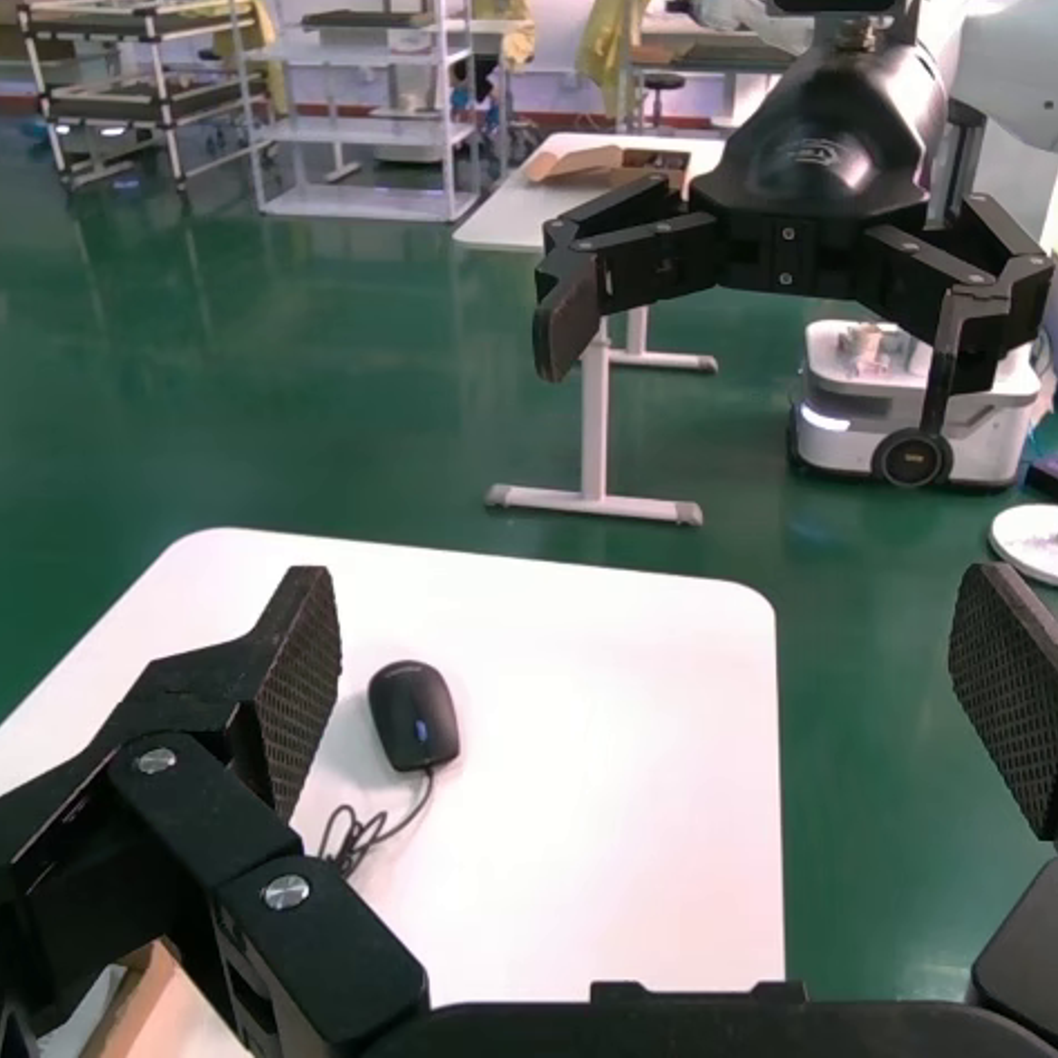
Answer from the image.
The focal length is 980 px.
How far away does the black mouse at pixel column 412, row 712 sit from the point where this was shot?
About 70.1cm from the camera.

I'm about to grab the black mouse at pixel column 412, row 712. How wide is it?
I'd put it at 5.5cm.

